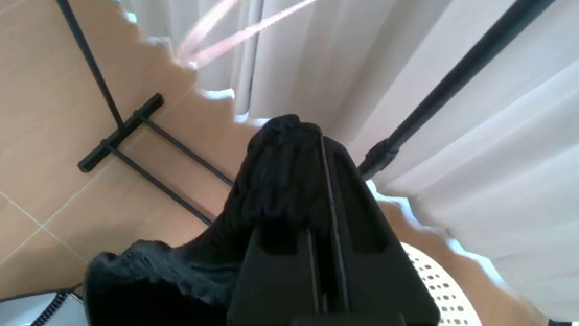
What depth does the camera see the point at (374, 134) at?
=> 45.5 inches.
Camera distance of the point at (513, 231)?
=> 43.5 inches.
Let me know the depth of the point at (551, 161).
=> 32.2 inches.
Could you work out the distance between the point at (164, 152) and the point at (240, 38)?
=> 20.9 inches.
